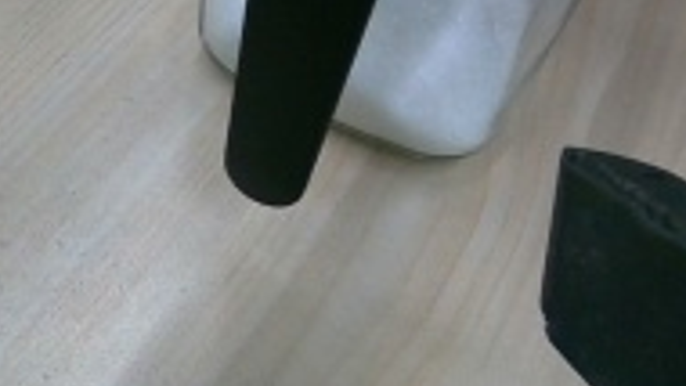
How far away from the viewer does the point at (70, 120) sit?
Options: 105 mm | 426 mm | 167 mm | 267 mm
167 mm
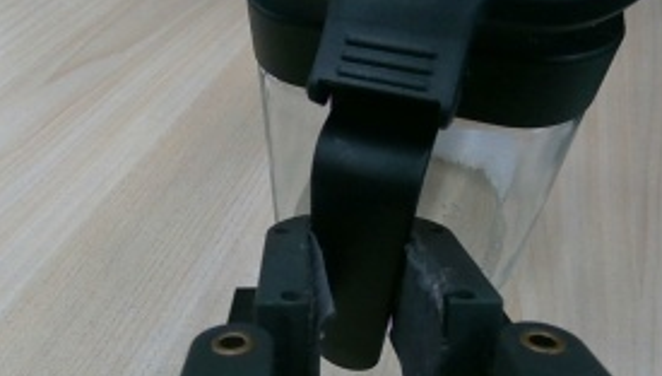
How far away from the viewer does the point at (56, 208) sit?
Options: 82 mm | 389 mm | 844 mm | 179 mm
179 mm
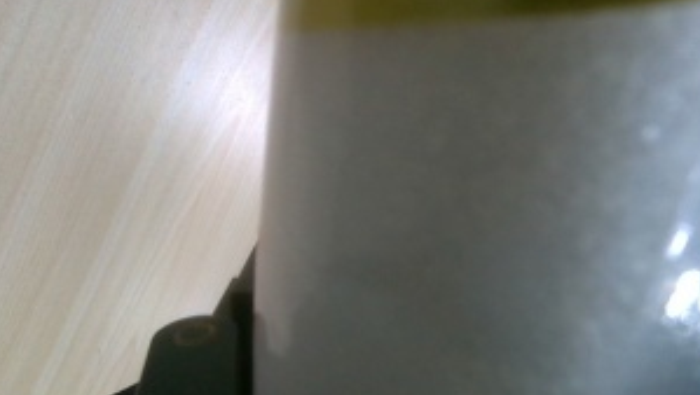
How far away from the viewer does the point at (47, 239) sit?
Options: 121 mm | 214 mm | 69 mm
214 mm
